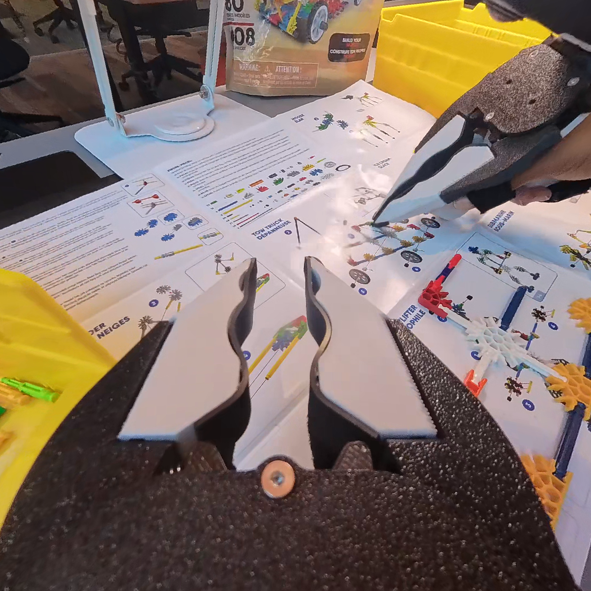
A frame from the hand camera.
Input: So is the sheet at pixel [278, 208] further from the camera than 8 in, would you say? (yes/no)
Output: yes
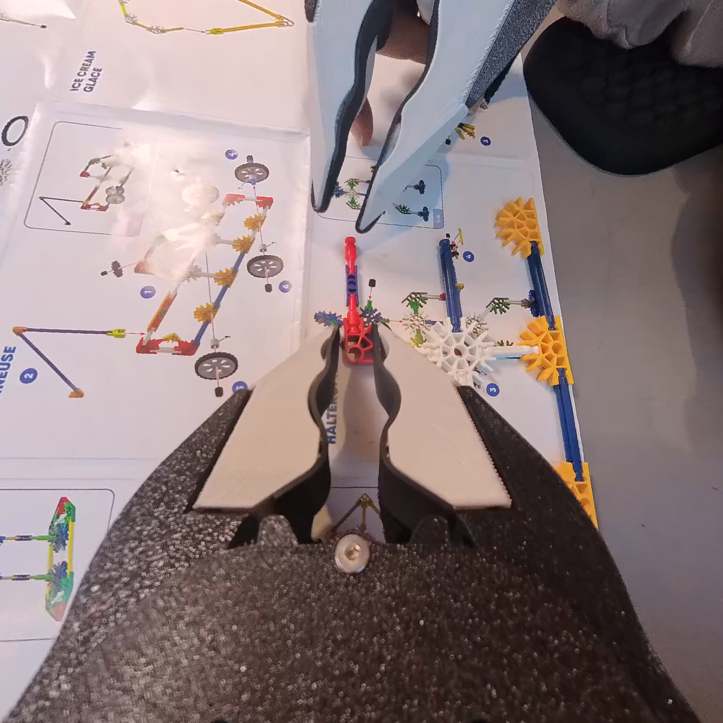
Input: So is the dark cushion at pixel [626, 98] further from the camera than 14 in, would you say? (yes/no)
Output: no
